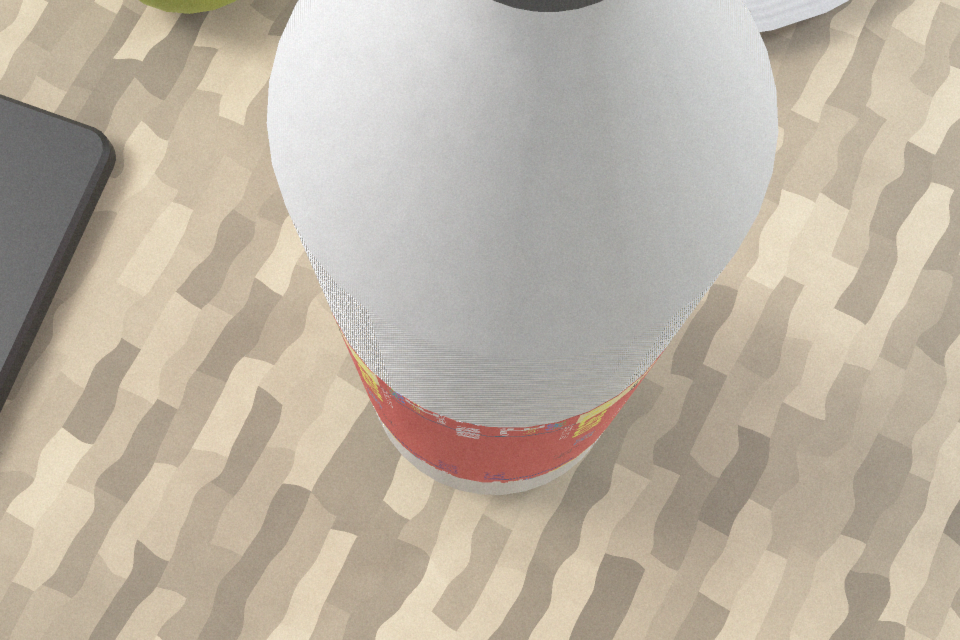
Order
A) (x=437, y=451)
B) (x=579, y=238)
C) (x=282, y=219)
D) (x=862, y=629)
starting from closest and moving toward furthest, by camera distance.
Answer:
(x=579, y=238)
(x=437, y=451)
(x=862, y=629)
(x=282, y=219)

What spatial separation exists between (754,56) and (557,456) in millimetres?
171

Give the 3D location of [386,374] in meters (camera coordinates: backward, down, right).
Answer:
(-0.264, 0.012, -0.020)

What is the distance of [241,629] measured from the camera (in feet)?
1.366

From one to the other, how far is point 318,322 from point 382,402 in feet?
0.414

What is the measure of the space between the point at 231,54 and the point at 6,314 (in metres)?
0.127

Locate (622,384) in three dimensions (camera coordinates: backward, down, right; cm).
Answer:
(-26.4, 1.4, 3.0)

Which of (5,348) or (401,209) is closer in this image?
(401,209)

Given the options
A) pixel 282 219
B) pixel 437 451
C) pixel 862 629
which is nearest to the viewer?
pixel 437 451

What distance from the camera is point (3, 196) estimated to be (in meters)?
0.439

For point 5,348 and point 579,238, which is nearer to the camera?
point 579,238

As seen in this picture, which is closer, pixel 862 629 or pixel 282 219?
pixel 862 629

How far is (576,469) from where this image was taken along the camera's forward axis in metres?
0.430

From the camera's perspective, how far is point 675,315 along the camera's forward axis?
8.28 inches

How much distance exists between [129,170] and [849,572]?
0.294m

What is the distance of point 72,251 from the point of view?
44.3cm

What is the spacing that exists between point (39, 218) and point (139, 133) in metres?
0.049

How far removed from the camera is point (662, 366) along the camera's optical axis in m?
0.439

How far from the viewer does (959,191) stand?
45.6 centimetres

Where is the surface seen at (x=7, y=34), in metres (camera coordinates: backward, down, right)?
(-0.467, -0.108, -0.179)

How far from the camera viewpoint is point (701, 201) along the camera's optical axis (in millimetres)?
191

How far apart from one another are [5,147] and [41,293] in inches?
2.23

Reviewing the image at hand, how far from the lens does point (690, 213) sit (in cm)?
19.0
